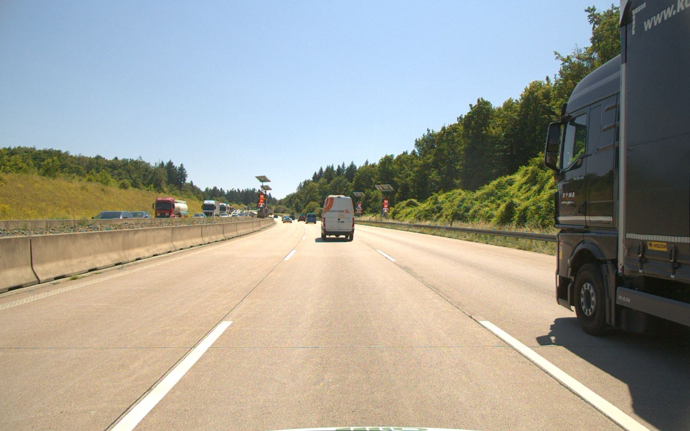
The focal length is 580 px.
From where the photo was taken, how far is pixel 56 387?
17.2 feet

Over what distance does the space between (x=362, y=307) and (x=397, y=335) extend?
2331 mm

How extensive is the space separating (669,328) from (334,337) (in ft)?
12.4

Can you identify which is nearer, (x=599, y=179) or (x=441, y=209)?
(x=599, y=179)

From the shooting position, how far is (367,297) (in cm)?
1100

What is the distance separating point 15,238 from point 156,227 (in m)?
12.2

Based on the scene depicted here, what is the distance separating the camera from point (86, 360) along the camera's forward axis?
6.27 meters

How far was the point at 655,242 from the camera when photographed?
620 centimetres

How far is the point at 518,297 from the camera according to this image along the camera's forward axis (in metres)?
11.1

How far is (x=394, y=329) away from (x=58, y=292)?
755 cm

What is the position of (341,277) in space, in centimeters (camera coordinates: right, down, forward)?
(-24, 157, 1467)

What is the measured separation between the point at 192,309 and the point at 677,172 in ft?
23.7

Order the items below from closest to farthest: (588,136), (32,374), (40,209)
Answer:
(32,374) → (588,136) → (40,209)

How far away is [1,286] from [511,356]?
32.3 ft

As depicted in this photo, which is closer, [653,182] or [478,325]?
[653,182]

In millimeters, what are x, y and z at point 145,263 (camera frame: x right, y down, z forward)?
(-6587, 1574, 18618)

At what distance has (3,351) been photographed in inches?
259

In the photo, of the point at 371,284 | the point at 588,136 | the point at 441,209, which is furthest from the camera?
the point at 441,209

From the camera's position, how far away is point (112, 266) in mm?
17171

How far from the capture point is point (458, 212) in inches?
2164

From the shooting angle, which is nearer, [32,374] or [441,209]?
[32,374]

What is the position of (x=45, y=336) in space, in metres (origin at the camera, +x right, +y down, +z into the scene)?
(-3.90, 1.52, 7.42)

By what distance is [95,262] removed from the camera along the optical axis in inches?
631
